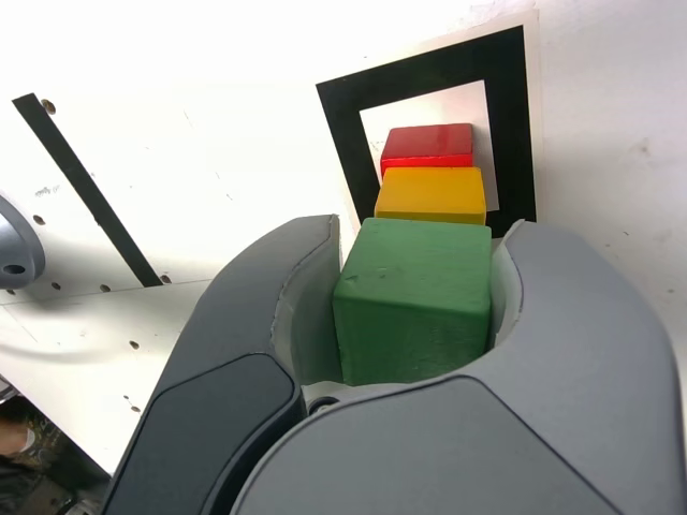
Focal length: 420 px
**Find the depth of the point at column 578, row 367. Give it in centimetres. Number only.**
6.2

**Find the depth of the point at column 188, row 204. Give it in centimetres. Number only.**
27.3

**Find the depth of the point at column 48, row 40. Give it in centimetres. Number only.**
22.8

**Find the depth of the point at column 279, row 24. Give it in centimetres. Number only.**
19.9

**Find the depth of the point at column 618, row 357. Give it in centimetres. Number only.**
6.3

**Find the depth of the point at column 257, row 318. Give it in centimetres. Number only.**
8.2

